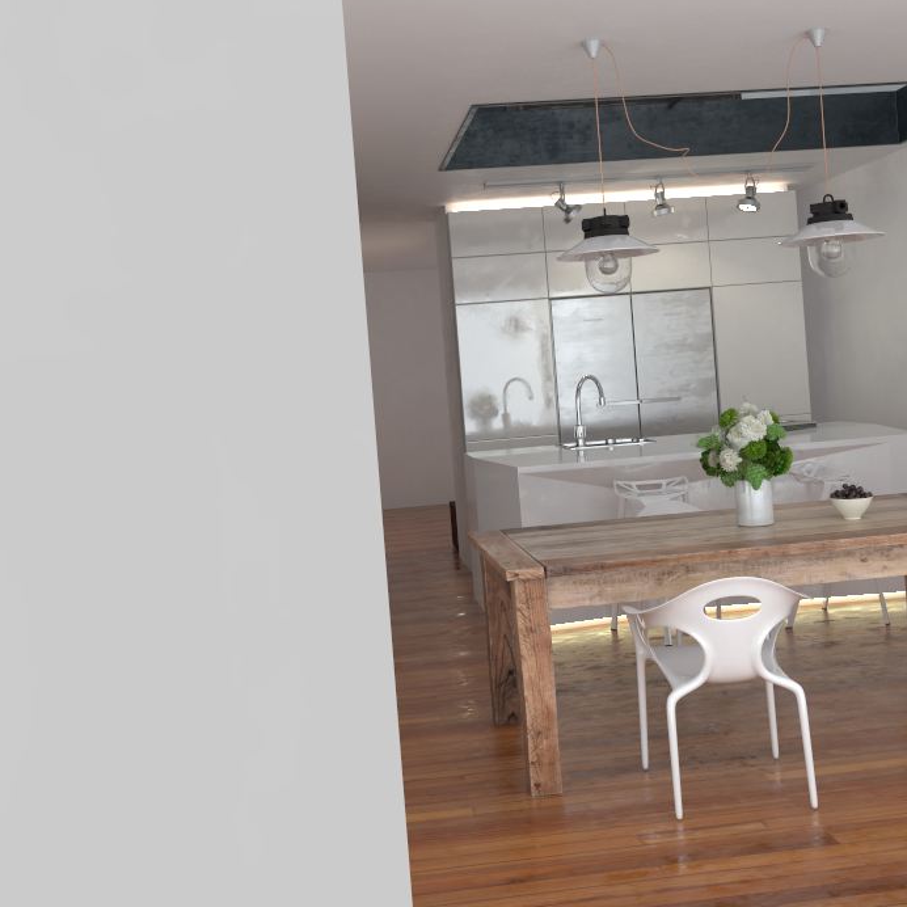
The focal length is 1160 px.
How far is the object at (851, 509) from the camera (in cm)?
417.3
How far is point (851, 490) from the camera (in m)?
4.12
